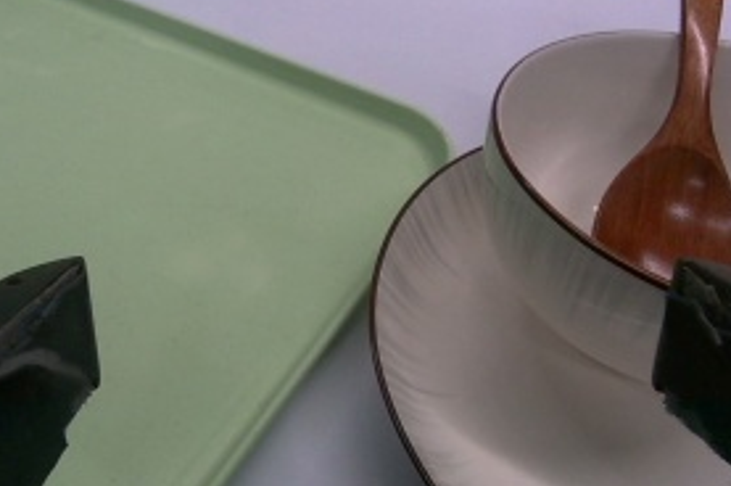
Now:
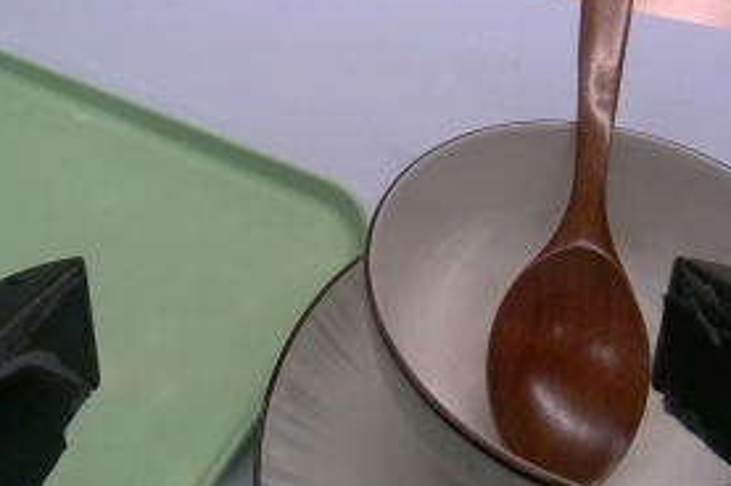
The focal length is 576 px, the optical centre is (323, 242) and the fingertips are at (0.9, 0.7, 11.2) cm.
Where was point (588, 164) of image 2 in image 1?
[693, 69]
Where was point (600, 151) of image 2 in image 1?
[705, 58]
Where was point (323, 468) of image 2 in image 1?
[425, 348]
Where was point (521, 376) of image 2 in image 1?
[623, 261]
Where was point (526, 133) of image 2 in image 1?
[627, 41]
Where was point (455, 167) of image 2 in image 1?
[555, 72]
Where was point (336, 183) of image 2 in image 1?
[416, 110]
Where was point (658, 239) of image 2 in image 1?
out of view
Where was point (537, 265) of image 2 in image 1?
[640, 159]
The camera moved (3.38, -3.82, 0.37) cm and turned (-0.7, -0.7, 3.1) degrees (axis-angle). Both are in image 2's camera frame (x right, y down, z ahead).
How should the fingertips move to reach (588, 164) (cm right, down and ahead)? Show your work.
Same point in image 1: (693, 69)
Lens distortion: small
Corrected for the turn = (693, 69) rotated by (0.7, 0.7, -3.1) degrees = (694, 40)
Disparity in y = 40 - 164 = -124 px
Pixels from centre = 40 - 242 = -202 px
Depth = (focal length * move down - pixels from centre * move ahead) / disparity = (576 * (-3.82) - (-202) * 0.37) / (-124) = (-2200.32 - (-74.74)) / (-124) = -2125.58 / (-124) = 17.1 cm
Right of the camera = (x - centre x) * depth / focal length = (588 - 323) * 17.1 / 576 = 7.9 cm
Down from the camera = (y - centre y) * depth / focal length = (164 - 242) * 17.1 / 576 = -2.3 cm
Offset = (right, down, depth) - fingertips = (7.9, -2.3, 17.1) - (0.9, 0.7, 11.2) = (7.0, -3.0, 5.9) cm
Would the fingertips close on that exact spot? no
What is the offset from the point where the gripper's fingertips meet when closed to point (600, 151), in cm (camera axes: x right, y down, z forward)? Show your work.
Same point in image 1: (705, 58)
Lens distortion: small
Corrected for the turn = (705, 58) rotated by (0.7, 0.7, -3.1) degrees = (706, 28)
Disparity in y = 28 - 151 = -123 px
Pixels from centre = 28 - 242 = -214 px
Depth = (focal length * move down - pixels from centre * move ahead) / disparity = (576 * (-3.82) - (-214) * 0.37) / (-123) = (-2200.32 - (-79.18)) / (-123) = -2121.14 / (-123) = 17.2 cm
Right of the camera = (x - centre x) * depth / focal length = (600 - 323) * 17.2 / 576 = 8.3 cm
Down from the camera = (y - centre y) * depth / focal length = (151 - 242) * 17.2 / 576 = -2.7 cm
Offset = (right, down, depth) - fingertips = (8.3, -2.7, 17.2) - (0.9, 0.7, 11.2) = (7.4, -3.4, 6.0) cm
Would the fingertips close on that exact spot? no
